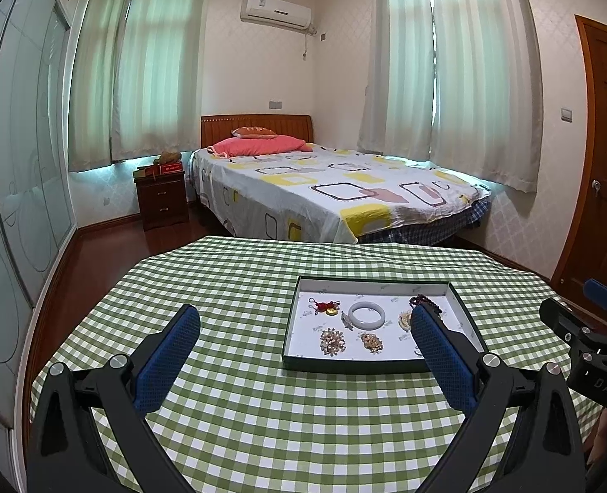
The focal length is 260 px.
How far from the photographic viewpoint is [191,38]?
64.92 inches

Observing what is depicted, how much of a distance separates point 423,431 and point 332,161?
174.0 cm

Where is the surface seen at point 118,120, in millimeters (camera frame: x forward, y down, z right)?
(1609, -1080, -1630)

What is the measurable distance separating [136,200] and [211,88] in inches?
53.07

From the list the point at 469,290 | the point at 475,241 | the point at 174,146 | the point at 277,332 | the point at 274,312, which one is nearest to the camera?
the point at 277,332

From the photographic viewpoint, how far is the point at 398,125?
74.06 inches

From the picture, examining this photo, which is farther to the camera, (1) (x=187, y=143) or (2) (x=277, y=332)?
(1) (x=187, y=143)

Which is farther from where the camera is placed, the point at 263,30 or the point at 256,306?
the point at 263,30

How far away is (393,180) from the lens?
1.270 m

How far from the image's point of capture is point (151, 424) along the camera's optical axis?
0.231m

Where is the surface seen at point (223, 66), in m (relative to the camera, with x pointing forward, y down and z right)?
(2.089, -1.848, -0.840)

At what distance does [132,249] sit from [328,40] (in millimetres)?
2971

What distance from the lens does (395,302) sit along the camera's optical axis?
0.492 m

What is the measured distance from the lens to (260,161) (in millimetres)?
1747

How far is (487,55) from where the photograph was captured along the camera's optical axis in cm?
103.1

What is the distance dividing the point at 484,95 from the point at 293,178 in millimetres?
1460

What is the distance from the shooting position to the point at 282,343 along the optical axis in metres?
0.397

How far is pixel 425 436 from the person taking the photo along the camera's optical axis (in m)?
0.233

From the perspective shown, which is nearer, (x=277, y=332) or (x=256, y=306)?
(x=277, y=332)

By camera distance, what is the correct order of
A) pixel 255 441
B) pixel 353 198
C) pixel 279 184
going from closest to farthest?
pixel 255 441
pixel 353 198
pixel 279 184

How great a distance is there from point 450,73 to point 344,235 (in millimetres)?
1672

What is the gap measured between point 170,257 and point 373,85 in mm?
2182

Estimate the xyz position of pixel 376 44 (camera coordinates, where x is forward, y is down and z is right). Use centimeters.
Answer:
(170.7, -179.9, 65.3)
